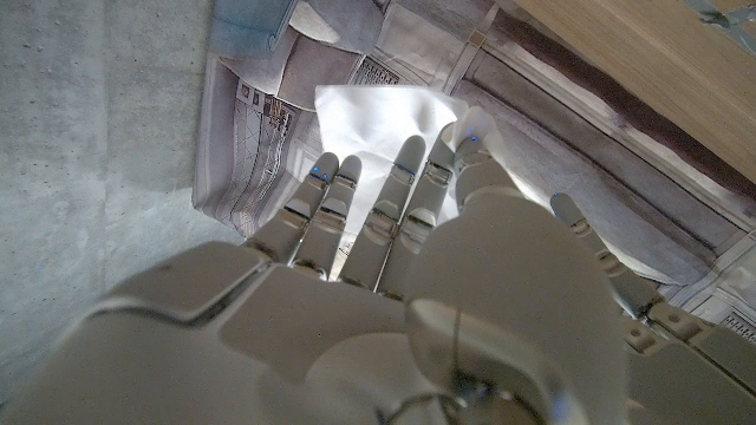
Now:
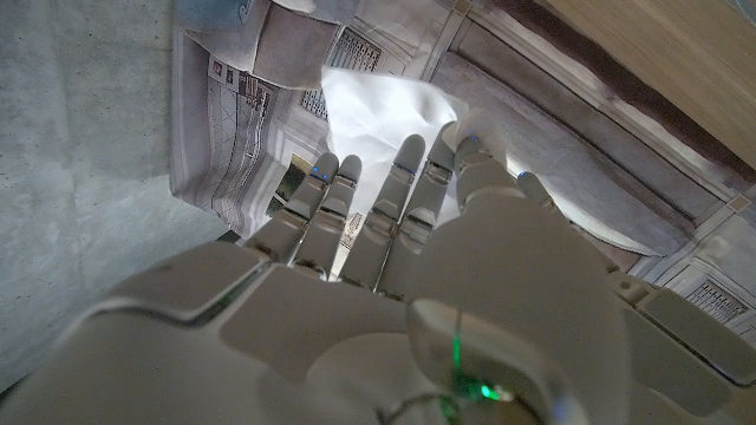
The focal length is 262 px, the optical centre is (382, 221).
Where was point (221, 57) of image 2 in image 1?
[249, 81]
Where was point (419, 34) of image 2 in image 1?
[436, 64]
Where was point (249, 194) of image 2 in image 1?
[267, 208]
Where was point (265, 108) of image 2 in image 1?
[286, 128]
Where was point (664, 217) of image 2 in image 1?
[682, 245]
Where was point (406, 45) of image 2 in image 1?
[423, 73]
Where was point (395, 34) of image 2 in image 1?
[412, 63]
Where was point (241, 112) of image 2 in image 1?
[264, 131]
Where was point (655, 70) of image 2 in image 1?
[666, 100]
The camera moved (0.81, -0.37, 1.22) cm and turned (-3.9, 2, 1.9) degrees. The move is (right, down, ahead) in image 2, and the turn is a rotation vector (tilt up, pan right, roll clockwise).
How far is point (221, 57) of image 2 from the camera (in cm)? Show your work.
In image 1: (249, 81)
Lens distortion: small, but non-square pixels can throw off triangulation
Depth ≈ 61.5 cm
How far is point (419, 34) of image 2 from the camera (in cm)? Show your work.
In image 1: (436, 64)
Lens distortion: small, but non-square pixels can throw off triangulation
Depth ≈ 49.0 cm
